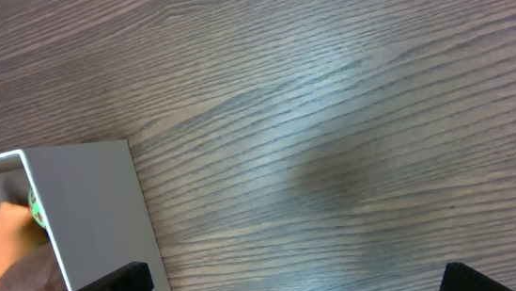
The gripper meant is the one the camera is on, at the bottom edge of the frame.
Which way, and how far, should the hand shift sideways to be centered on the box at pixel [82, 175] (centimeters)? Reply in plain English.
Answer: From here, 15.8 cm left.
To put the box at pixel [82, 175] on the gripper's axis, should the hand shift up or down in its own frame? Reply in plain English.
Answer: The gripper should go down.
